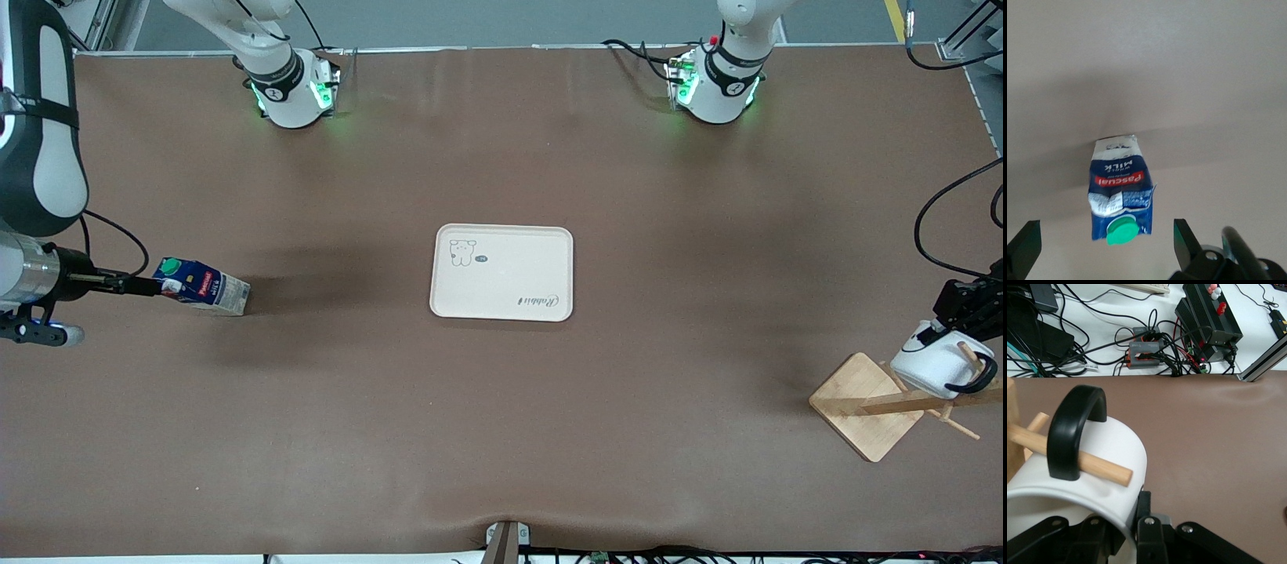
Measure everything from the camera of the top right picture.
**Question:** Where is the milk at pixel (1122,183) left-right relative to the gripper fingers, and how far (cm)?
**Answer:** Roughly 1.2 cm right for the milk at pixel (1122,183).

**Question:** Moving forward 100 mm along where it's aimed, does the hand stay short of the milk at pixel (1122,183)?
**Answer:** No.

